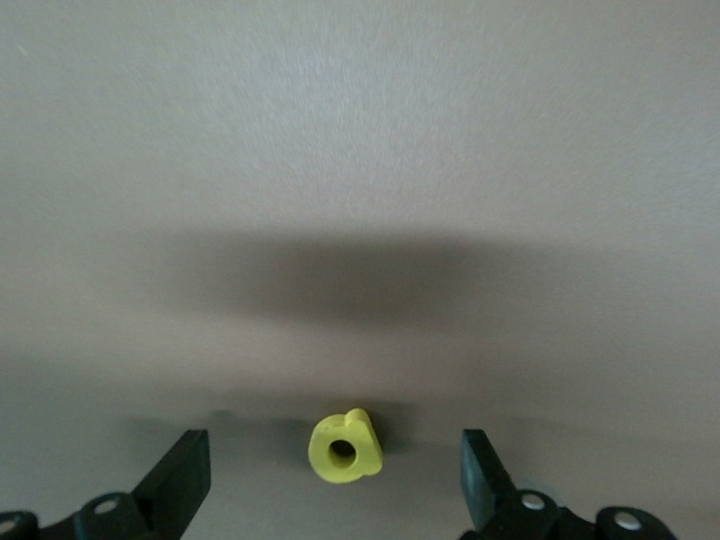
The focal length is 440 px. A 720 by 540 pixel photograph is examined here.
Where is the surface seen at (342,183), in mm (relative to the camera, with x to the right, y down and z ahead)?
(-7, -31, 148)

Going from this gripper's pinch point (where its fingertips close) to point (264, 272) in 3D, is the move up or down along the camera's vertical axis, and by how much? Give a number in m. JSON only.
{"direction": "up", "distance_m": 0.063}

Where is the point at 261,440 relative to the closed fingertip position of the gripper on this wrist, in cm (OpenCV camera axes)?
(-2.9, 0.1, 0.3)

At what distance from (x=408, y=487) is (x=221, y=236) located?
0.12 m

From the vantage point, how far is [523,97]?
0.14 m

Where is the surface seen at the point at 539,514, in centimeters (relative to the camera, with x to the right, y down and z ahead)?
(4.1, 5.5, 10.0)

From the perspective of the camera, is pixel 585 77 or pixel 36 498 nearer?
pixel 585 77

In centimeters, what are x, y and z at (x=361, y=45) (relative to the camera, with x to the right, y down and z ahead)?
(-0.1, -7.4, 13.9)

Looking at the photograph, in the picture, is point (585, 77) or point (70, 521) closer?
point (70, 521)

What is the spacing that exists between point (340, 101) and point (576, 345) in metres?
0.12

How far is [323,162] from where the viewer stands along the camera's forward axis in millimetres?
146

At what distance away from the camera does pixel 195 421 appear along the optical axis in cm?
16.5

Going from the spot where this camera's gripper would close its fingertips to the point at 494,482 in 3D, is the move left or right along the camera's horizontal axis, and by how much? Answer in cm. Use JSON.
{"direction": "right", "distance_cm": 4.5}

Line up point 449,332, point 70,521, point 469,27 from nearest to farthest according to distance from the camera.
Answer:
point 70,521
point 469,27
point 449,332

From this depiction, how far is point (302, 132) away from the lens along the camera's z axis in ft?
0.47

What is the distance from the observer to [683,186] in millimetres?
148

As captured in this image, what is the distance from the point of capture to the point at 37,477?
170mm

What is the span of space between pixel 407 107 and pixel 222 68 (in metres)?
0.06

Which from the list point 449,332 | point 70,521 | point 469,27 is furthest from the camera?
point 449,332

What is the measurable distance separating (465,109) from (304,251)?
0.235 feet

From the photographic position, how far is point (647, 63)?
140 mm

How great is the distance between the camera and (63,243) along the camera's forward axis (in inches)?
5.97

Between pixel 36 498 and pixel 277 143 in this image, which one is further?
pixel 36 498

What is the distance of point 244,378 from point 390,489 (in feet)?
0.24

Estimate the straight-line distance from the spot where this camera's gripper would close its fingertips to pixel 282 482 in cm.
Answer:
2.9

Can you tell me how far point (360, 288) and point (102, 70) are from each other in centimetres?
11.1

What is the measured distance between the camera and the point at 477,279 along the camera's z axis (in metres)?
0.15
